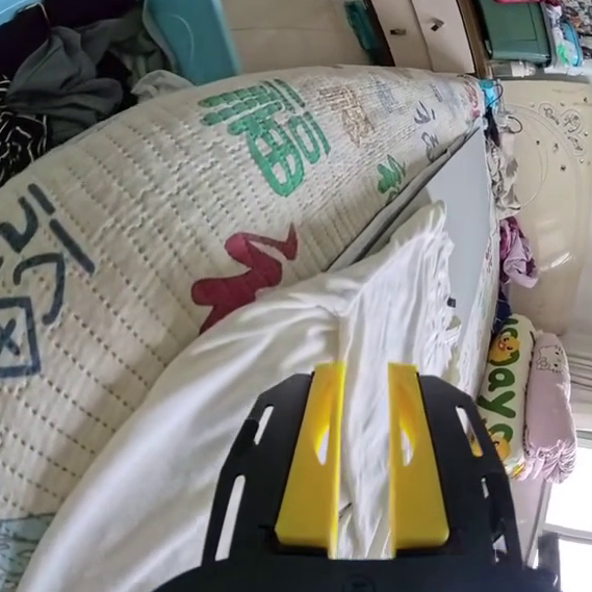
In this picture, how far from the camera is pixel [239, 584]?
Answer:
approx. 3.9 cm
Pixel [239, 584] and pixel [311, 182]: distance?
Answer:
approx. 24.8 cm
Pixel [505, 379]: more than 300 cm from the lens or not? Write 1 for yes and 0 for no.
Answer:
0
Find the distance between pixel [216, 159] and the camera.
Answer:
approx. 17.1 cm
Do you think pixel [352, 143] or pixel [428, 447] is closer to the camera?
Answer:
pixel [428, 447]
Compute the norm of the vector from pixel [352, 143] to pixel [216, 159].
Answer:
approx. 16.9 cm
